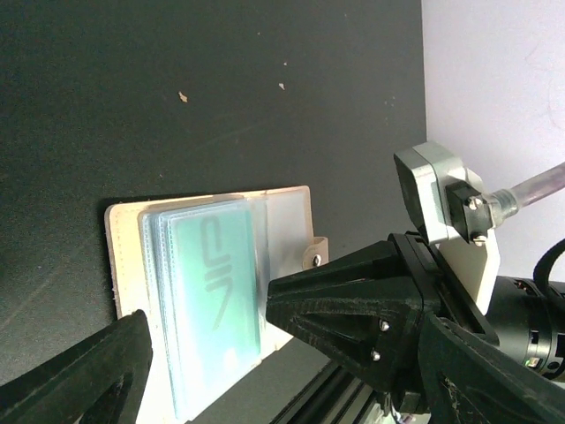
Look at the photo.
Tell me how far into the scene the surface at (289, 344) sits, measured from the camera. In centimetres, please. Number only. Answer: 24.5
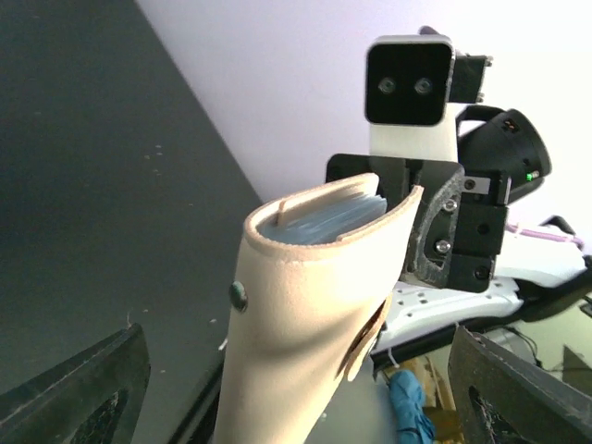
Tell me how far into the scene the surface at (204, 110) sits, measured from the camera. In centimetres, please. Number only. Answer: 71.3
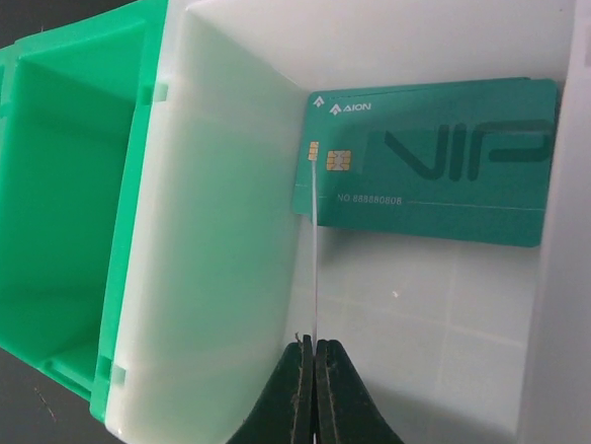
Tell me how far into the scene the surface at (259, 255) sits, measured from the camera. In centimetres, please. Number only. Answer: 16.3
